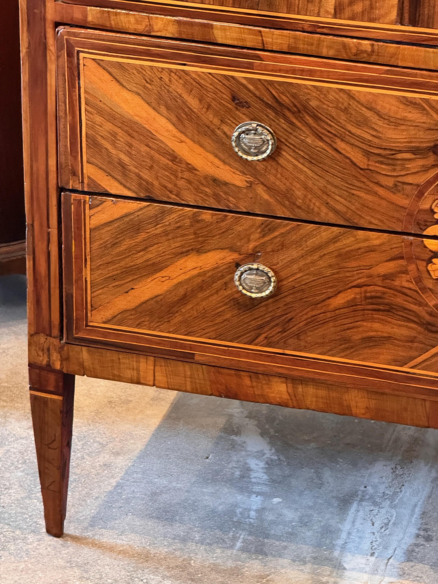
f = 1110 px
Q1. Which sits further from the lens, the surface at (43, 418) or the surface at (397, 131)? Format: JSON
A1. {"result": "surface at (43, 418)"}

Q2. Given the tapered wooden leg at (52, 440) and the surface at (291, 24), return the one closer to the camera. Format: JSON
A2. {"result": "surface at (291, 24)"}

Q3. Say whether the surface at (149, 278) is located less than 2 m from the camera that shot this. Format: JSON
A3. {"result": true}

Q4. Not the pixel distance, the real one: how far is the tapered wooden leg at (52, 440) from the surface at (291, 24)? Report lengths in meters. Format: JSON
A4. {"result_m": 0.58}

